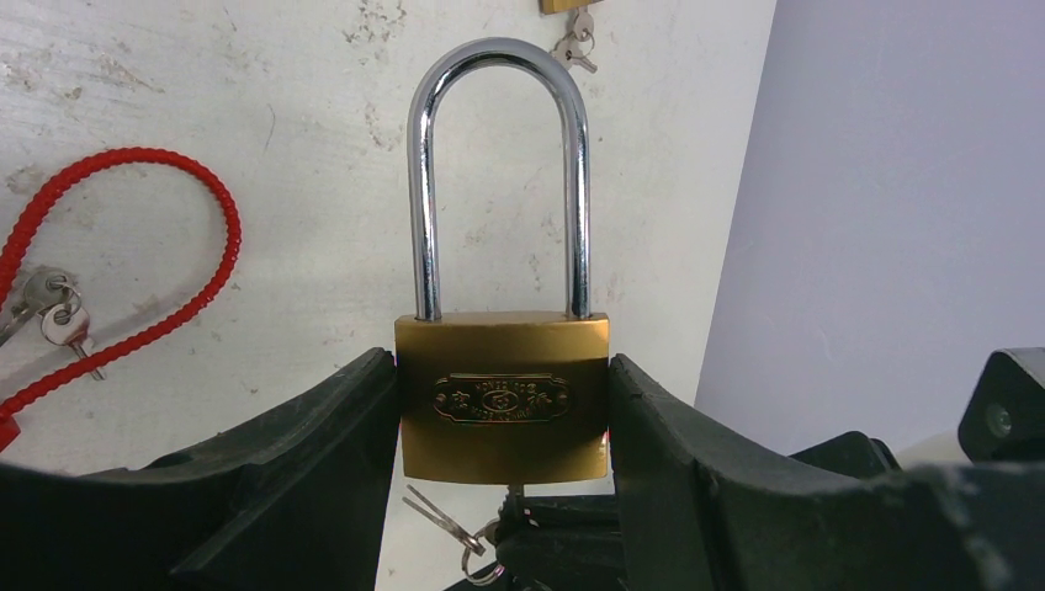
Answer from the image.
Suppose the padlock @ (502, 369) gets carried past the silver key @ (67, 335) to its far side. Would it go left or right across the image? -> Left.
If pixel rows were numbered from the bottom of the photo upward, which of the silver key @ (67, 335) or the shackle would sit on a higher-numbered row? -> The shackle.
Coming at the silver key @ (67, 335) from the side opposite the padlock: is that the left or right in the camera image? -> Left.
